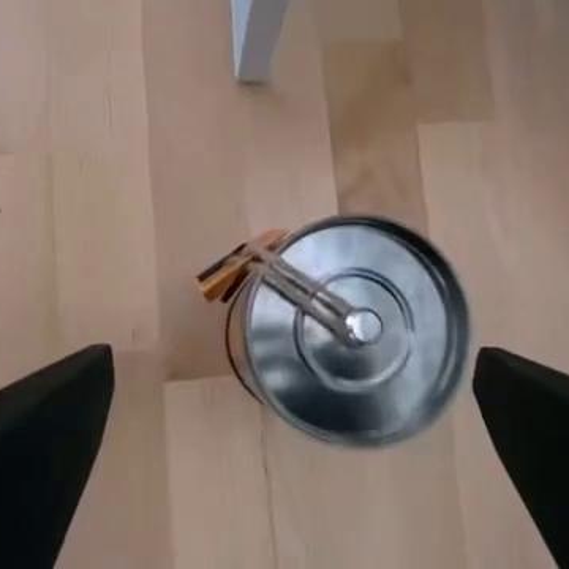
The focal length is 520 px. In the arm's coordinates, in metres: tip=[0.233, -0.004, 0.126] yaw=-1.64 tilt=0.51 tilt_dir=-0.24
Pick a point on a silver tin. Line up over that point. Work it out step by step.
Silver tin: pixel (361, 395)
Spot straight below the gripper: (272, 365)
Offset right in the picture ≈ 0.027 m
Offset up in the picture ≈ -0.009 m
Picture right, in the arm's axes = (cos(yaw), sin(yaw)) = (cos(-1.64), sin(-1.64)) = (-0.069, -0.998)
Picture up, in the arm's axes = (-sin(yaw), cos(yaw)) = (0.998, -0.069)
Move = offset right × picture right + offset up × picture up = 0.027 × (-0.069, -0.998) + (-0.009) × (0.998, -0.069) = (-0.011, -0.026) m
New position = tip + move = (0.233, -0.004) + (-0.011, -0.026) = (0.222, -0.030) m
Distance to move = √((-0.011)² + (-0.026)²) = 0.028 m
Lined up to begin with (within 0.02 m)? 0.028 ≥ 0.02, so no
